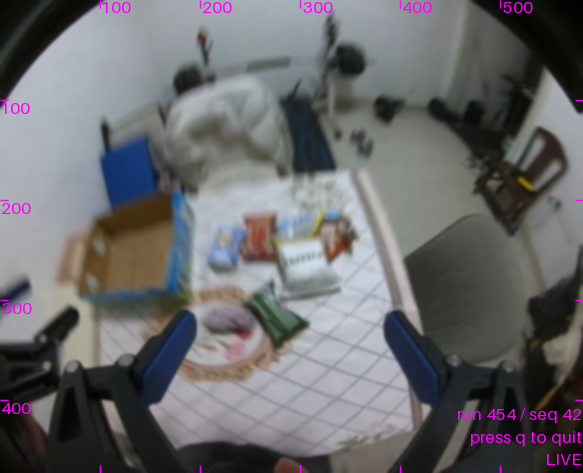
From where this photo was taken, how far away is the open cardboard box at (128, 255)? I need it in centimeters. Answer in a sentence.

It's 56.6 cm away.

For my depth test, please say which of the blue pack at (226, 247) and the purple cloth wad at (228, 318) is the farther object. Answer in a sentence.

The blue pack is further away.

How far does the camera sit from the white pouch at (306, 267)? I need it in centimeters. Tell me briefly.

About 48.4 cm from the camera.

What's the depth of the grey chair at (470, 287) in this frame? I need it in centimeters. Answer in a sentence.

That's 42.6 cm.

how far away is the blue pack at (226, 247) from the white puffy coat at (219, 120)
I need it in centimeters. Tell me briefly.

Approximately 64.8 cm.

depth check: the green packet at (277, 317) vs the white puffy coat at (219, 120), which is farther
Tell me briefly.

The white puffy coat.

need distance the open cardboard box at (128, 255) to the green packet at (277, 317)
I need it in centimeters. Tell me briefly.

Around 49.7 cm, point to point.

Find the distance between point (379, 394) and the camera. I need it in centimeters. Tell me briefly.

Approximately 38.7 cm.

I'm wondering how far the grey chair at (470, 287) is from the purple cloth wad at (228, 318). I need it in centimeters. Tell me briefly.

roughly 59.5 cm

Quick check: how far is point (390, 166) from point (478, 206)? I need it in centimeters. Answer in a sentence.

It's about 87.0 cm.

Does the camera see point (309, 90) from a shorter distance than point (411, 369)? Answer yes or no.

no

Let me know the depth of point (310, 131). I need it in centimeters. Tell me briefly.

Maybe 156.1 cm.

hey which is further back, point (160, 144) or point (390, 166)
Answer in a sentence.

Point (390, 166) is deeper.

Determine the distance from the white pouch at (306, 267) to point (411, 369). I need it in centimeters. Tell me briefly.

Around 40.4 cm.

